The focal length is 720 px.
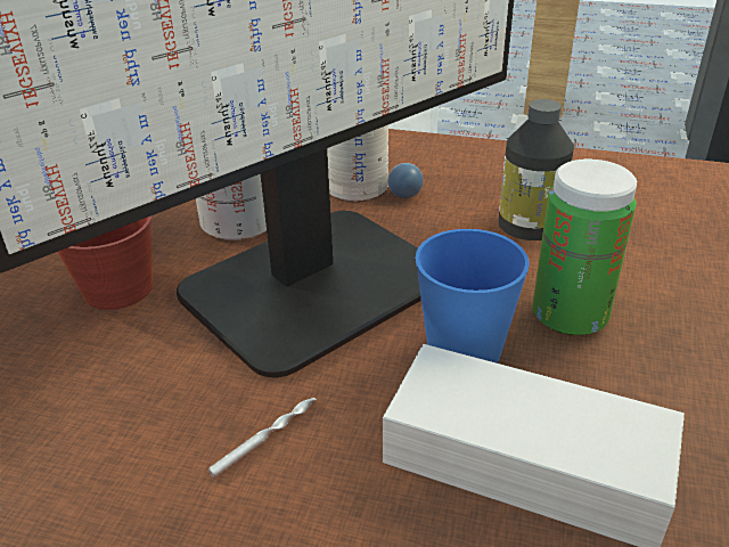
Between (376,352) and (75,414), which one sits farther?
(376,352)

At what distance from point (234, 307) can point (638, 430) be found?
1.154 feet

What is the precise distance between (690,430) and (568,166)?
0.22 meters

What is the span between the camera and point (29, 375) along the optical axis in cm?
59.7

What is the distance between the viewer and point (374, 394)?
22.52 inches

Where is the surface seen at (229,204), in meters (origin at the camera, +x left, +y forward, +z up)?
(0.135, 0.725, 0.069)

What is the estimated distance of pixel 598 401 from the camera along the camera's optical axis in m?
0.50

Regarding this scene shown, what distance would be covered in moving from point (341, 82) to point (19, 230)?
0.891 ft

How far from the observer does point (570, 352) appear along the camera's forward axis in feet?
2.00

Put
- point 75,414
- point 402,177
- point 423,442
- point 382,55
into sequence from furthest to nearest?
1. point 402,177
2. point 382,55
3. point 75,414
4. point 423,442

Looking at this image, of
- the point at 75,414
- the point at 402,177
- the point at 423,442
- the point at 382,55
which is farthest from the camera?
the point at 402,177

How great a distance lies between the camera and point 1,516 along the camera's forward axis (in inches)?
19.13

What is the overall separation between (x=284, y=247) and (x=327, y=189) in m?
0.07

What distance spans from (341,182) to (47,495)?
0.44 m

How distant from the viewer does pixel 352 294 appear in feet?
2.17

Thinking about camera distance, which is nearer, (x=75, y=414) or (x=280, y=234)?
(x=75, y=414)

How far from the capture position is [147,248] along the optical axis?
25.76 inches

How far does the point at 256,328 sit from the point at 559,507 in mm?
289

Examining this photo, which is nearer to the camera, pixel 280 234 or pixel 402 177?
pixel 280 234

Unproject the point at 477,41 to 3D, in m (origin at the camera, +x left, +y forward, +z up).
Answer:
(-0.107, 0.684, 0.219)

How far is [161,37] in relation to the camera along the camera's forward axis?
1.562ft

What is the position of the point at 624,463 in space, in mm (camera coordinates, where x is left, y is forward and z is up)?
(-163, 454, -119)

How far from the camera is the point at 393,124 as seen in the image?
9.564 ft
